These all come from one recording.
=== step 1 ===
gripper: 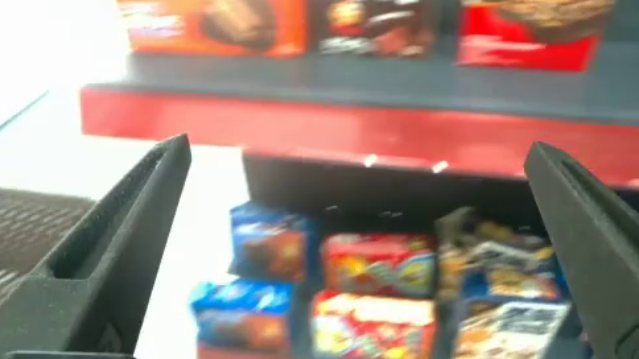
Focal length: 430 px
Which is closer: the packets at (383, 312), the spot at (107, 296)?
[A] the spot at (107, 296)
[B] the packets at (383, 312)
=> [A]
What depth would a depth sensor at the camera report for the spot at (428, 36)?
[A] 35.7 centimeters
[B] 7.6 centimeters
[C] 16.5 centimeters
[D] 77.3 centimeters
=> [A]
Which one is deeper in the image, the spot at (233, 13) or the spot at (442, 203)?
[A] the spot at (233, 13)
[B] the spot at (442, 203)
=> [B]
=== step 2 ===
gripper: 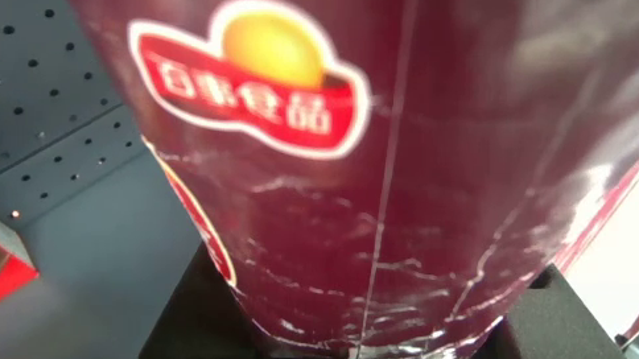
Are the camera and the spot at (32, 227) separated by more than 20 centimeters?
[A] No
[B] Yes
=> [B]
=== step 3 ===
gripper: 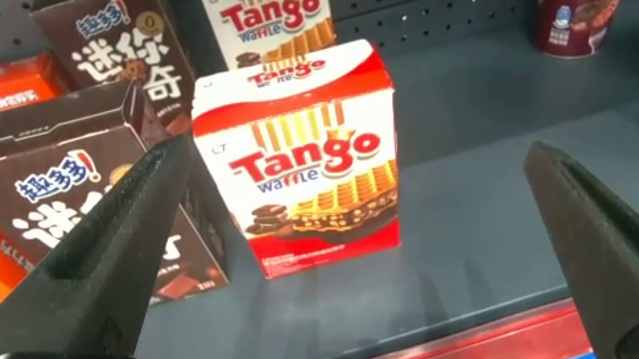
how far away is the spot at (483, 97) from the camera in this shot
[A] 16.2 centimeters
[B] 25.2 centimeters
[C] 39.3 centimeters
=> [C]
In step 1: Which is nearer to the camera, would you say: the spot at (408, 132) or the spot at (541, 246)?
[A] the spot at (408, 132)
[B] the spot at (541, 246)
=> [A]
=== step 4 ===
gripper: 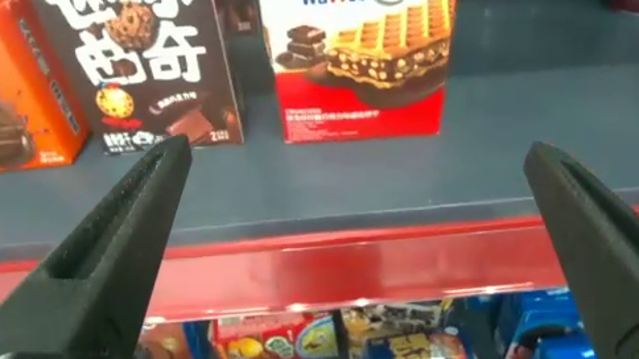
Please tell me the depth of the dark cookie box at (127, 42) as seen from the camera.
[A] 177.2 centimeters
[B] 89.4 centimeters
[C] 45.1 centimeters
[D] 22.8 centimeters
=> [D]
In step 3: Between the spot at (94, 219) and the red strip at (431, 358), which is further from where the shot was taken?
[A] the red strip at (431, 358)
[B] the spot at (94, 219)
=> [A]
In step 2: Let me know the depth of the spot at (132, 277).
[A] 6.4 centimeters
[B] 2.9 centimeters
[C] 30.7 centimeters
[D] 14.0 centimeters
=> [C]
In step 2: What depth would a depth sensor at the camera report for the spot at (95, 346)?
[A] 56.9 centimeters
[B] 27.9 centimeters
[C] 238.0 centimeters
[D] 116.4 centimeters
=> [B]
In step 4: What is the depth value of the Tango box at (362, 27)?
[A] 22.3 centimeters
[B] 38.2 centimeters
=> [A]
